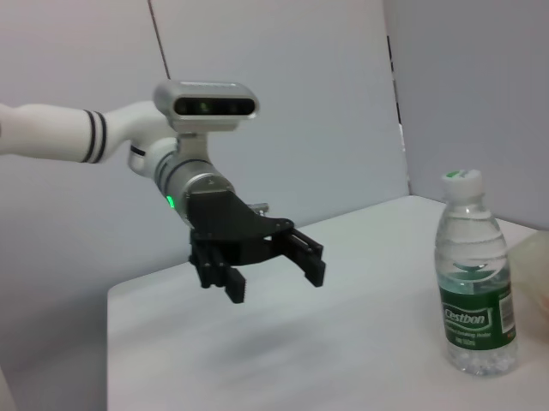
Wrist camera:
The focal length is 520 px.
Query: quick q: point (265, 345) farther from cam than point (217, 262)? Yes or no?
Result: yes
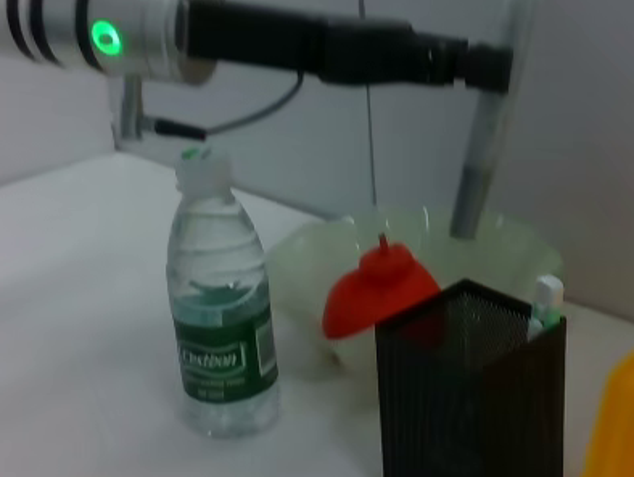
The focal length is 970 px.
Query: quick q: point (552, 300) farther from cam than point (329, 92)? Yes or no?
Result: no
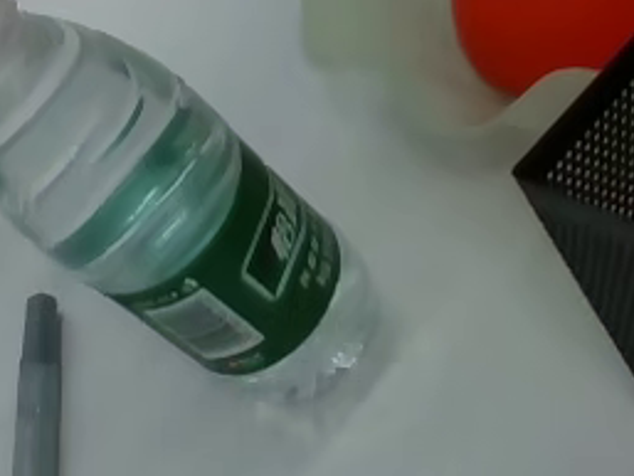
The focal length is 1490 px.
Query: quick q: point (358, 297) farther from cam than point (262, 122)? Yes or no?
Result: no
